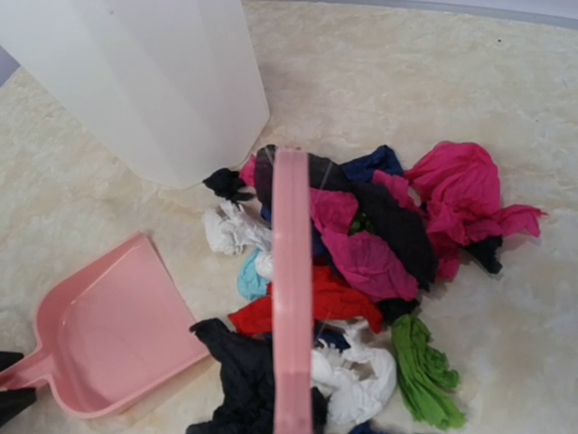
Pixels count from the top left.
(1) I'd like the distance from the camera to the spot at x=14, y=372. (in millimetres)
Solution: 342 millimetres.
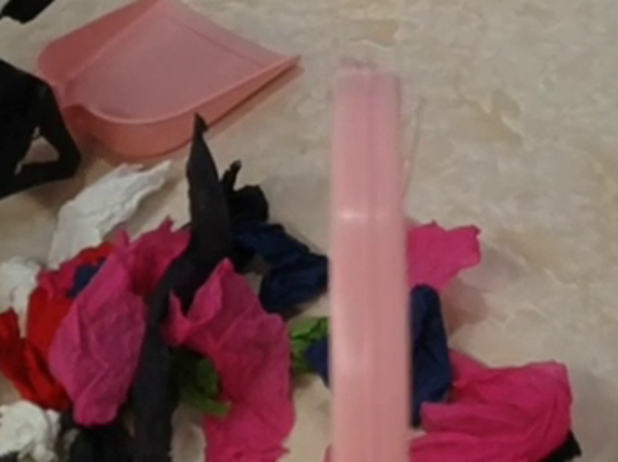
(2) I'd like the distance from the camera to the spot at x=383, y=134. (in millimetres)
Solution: 130 millimetres.
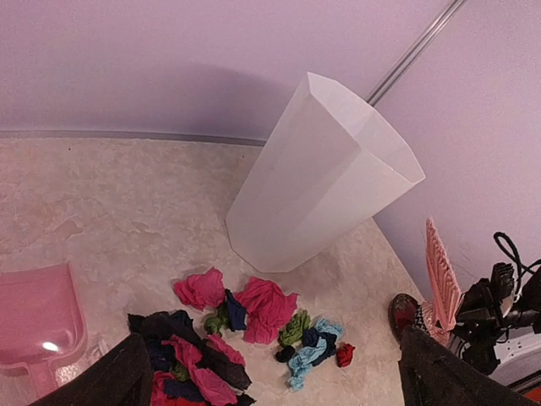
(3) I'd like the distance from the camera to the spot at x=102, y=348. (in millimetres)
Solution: 288 millimetres.
